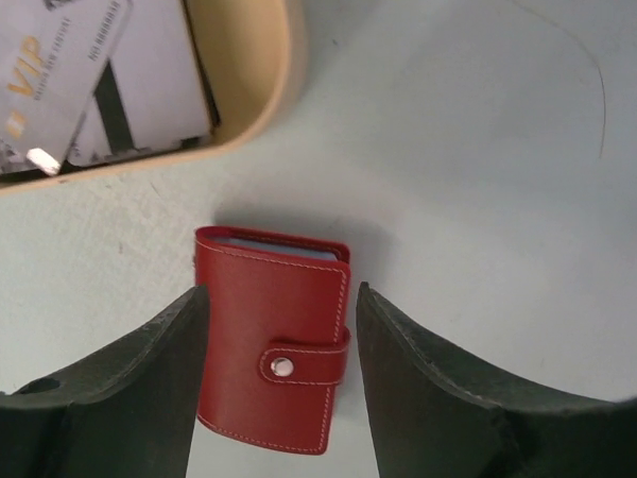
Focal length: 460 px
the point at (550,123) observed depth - 7.2in.
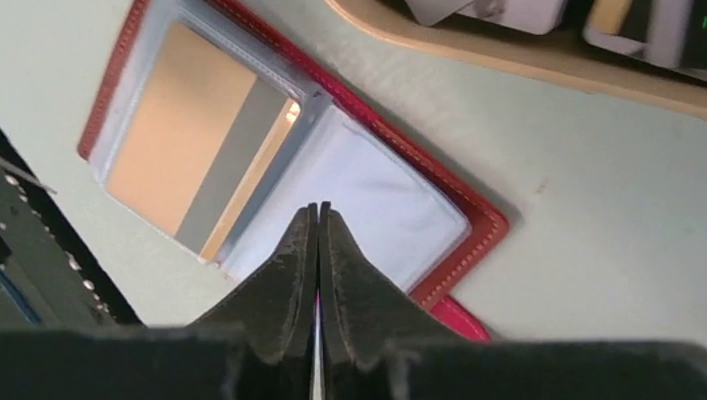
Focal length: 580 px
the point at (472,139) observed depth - 7.5in.
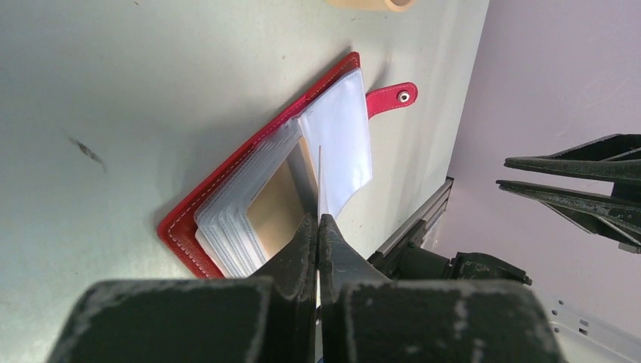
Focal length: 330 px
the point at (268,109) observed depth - 6.3in.
